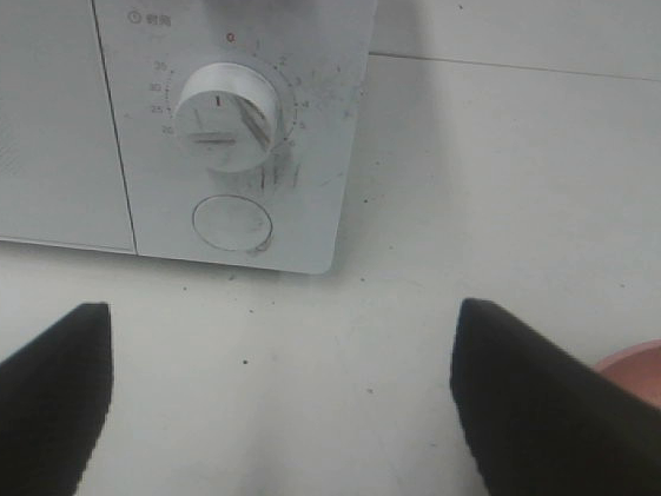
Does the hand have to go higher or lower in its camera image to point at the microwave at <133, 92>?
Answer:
Up
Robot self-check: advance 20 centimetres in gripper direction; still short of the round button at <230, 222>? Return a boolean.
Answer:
False
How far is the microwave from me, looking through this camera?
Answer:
~22.0 centimetres
